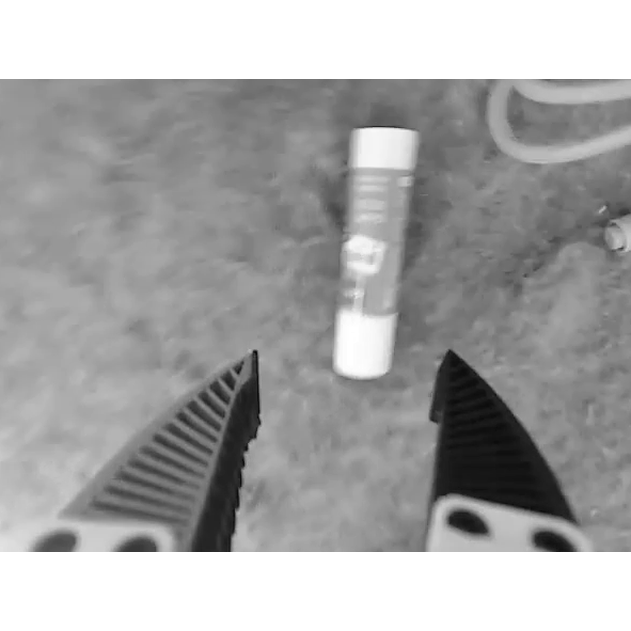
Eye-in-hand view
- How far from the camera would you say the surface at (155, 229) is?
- Roughly 178 millimeters
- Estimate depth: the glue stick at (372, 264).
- Roughly 159 millimeters
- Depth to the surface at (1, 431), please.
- Roughly 201 millimeters
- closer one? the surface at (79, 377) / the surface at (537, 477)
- The surface at (537, 477)
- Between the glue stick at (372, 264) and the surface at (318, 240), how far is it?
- Roughly 26 millimeters
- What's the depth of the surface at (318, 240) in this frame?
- Roughly 175 millimeters
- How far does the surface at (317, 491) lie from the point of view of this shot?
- Roughly 195 millimeters
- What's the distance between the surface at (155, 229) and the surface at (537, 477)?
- Roughly 148 millimeters
